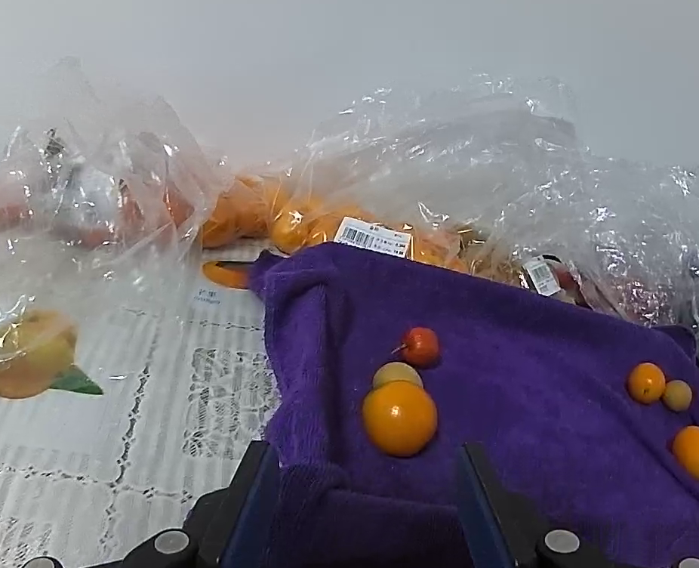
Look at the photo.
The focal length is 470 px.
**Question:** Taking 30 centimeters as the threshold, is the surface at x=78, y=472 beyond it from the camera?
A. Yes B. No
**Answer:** B.

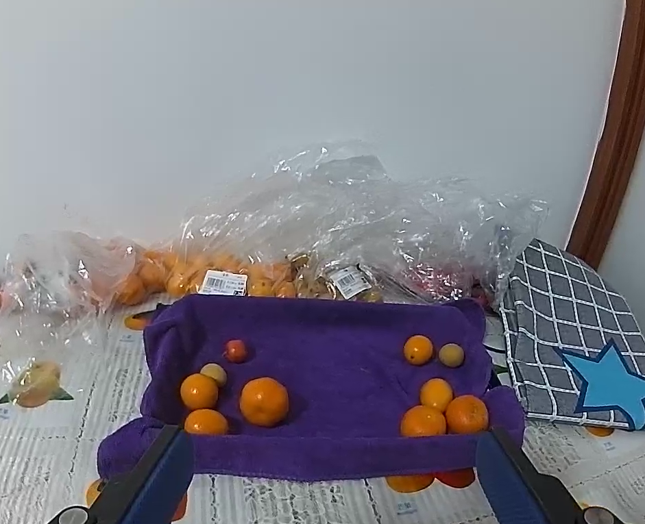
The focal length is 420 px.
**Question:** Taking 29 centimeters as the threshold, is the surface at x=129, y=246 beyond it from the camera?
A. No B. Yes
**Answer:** B.

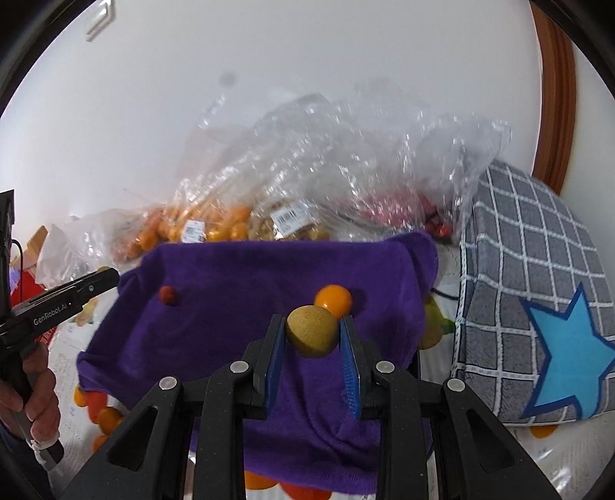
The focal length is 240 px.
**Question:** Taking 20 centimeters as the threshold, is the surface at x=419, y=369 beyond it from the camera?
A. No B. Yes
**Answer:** A.

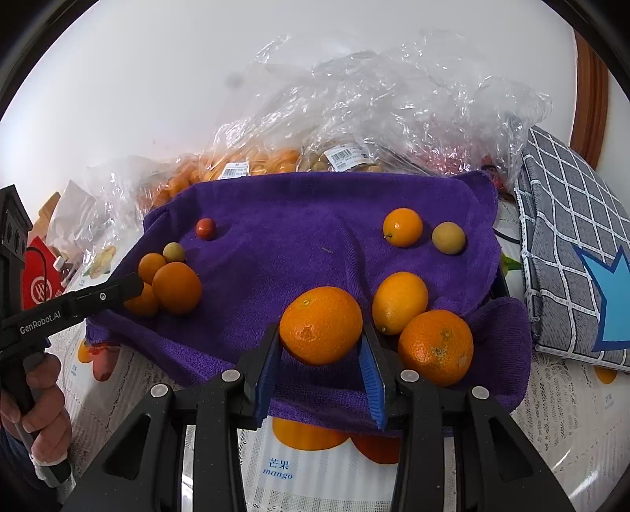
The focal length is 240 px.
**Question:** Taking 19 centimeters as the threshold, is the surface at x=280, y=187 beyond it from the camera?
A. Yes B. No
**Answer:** A.

